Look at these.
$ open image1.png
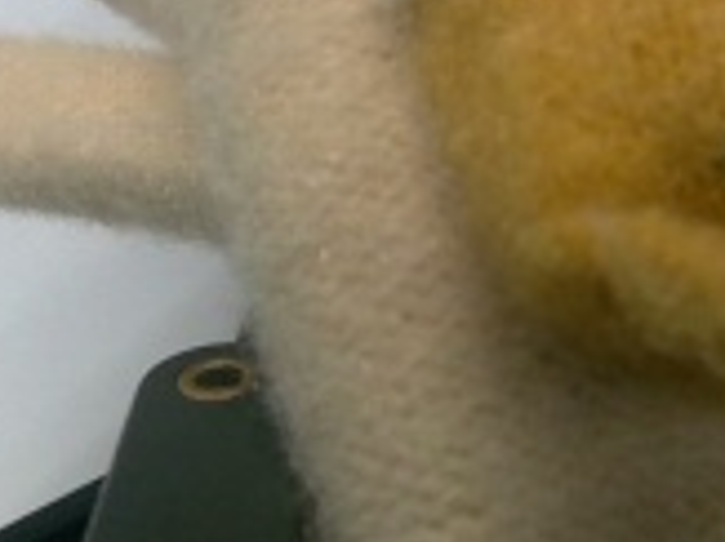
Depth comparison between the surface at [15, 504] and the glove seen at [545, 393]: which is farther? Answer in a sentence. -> It's the surface at [15, 504].
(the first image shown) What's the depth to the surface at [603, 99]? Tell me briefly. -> Close to 5.8cm.
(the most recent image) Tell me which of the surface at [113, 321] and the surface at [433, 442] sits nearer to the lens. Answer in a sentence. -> Pretty sure it's the surface at [433, 442].
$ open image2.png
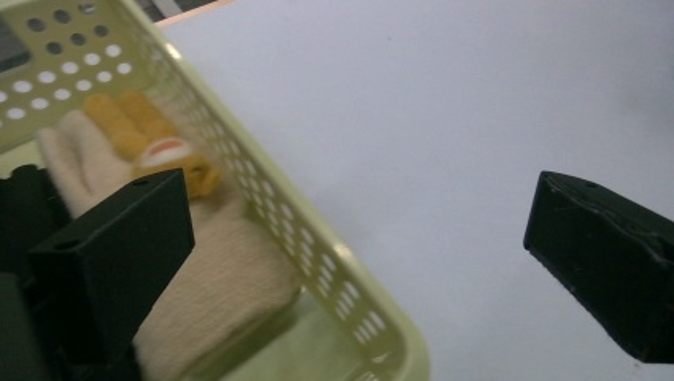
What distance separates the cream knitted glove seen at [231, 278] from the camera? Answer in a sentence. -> That's 16.4cm.
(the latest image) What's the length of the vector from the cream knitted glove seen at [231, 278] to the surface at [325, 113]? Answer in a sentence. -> It comes to 15.8cm.
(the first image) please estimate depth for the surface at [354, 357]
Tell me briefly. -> Roughly 6.8cm.
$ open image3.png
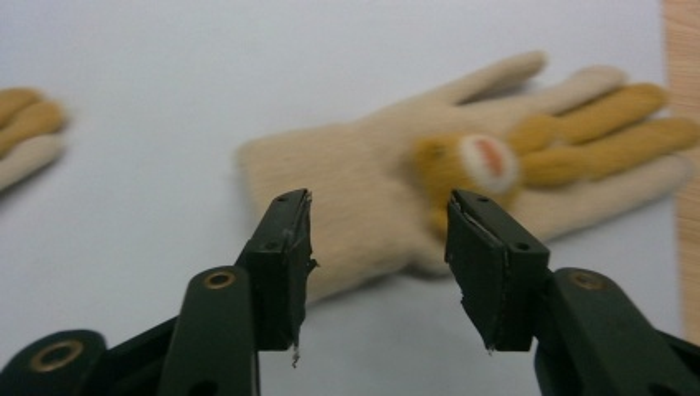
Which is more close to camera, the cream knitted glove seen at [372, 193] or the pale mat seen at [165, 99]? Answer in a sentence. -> The cream knitted glove is closest.
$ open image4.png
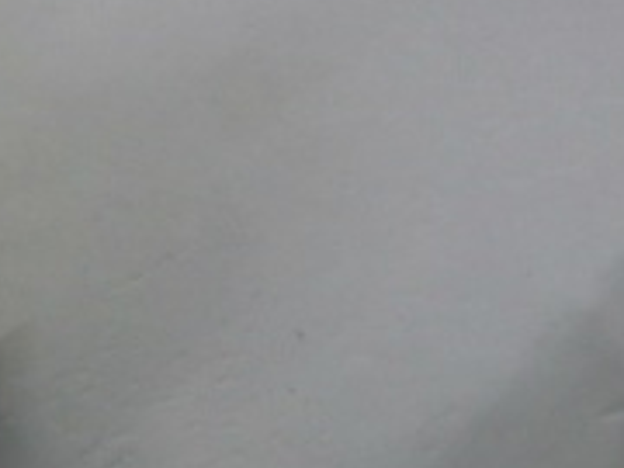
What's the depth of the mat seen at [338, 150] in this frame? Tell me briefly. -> Around 11.7cm.
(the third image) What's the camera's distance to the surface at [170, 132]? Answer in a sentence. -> I'd say 18.7cm.
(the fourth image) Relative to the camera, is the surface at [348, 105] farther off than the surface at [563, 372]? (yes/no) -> yes
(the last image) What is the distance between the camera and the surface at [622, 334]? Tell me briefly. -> 10.4cm or so.
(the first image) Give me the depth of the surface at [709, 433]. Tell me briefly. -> Roughly 6.4cm.
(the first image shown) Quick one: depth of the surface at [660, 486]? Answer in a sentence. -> The camera is 6.4cm from the surface at [660, 486].
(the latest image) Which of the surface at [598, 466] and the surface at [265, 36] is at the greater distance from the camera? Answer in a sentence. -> The surface at [265, 36], it's more distant.
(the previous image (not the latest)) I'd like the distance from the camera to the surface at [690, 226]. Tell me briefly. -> Maybe 15.8cm.
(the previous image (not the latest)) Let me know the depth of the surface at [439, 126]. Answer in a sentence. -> It's 15.9cm away.
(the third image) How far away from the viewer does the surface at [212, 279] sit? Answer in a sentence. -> The surface at [212, 279] sits about 6.8cm away.
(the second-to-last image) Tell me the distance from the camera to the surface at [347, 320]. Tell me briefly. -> Depth: 13.5cm.
